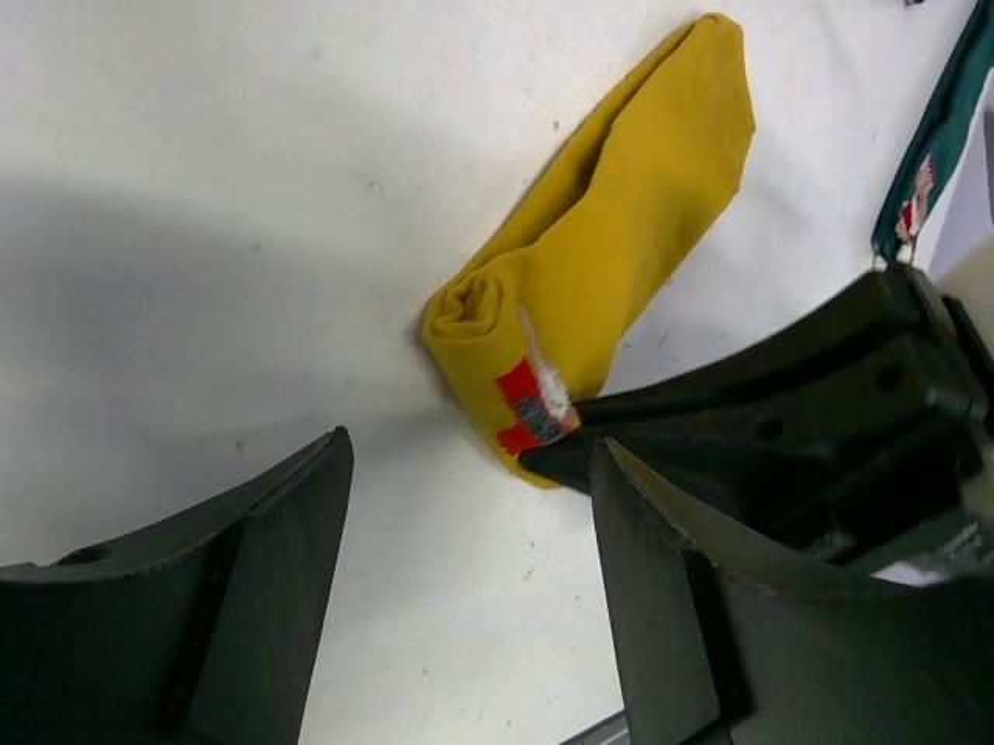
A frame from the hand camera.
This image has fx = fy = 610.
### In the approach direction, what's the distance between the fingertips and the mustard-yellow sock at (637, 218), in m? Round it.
0.11 m

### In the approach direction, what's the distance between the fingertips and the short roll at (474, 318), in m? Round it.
0.05 m

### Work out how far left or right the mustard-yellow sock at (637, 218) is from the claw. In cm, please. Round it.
right: 6 cm

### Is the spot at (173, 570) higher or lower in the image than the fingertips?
lower

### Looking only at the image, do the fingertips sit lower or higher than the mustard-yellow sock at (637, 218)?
lower

